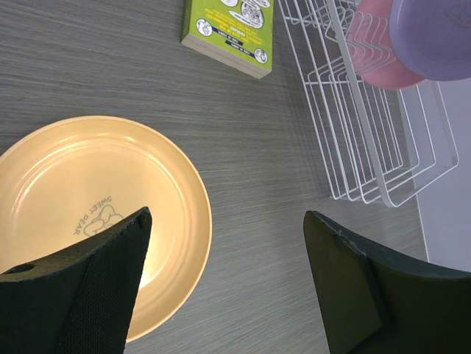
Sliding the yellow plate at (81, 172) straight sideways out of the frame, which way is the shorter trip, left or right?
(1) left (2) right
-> 1
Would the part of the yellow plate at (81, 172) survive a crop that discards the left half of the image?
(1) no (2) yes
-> 1
